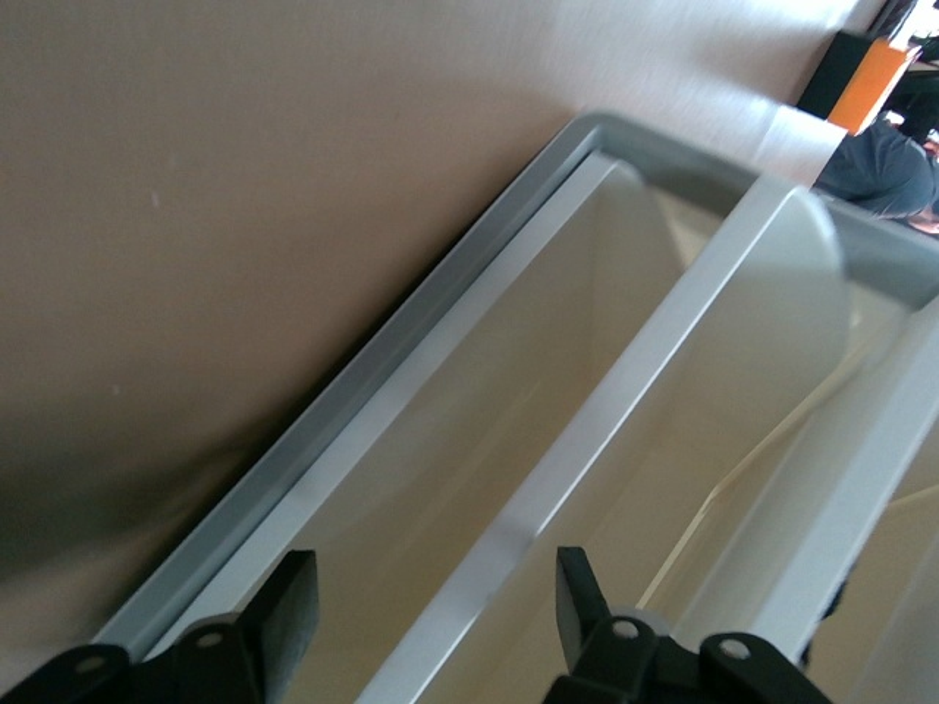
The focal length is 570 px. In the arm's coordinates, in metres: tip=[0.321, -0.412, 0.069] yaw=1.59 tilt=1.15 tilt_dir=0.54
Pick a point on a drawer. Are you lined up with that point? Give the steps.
Drawer: pixel (484, 424)
Where the gripper would land, going straight down: (285, 429)
Offset right in the image ≈ 0.061 m
Offset up in the image ≈ -0.044 m
Image right, in the arm's axes = (cos(yaw), sin(yaw)) = (cos(1.59), sin(1.59)) = (-0.019, 1.000)
Image up, in the arm's axes = (-sin(yaw), cos(yaw)) = (-1.000, -0.019)
Move = offset right * image right + offset up * image up = 0.061 * (-0.019, 1.000) + (-0.044) * (-1.000, -0.019) = (0.043, 0.062) m
Goal = tip + move = (0.321, -0.412) + (0.043, 0.062) = (0.364, -0.350) m
Length of the move = sqrt(0.043^2 + 0.062^2) = 0.075 m
Lined up (within 0.02 m)? 0.075 >= 0.02, so no
